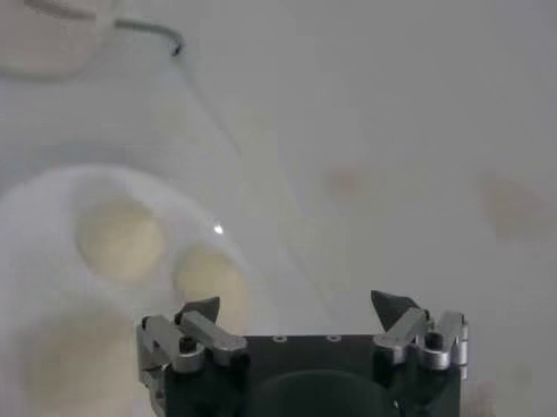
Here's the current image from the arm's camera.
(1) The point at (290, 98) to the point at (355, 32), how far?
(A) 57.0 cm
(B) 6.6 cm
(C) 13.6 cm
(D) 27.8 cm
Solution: (C)
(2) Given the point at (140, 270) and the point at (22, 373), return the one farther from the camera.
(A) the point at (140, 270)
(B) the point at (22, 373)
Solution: (A)
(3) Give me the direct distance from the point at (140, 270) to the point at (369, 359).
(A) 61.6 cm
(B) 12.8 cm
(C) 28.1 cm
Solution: (C)
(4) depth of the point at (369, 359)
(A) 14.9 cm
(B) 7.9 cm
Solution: (A)
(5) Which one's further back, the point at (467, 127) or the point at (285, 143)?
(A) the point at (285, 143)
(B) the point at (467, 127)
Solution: (A)
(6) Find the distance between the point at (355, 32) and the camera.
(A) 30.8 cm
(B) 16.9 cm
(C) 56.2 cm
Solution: (C)
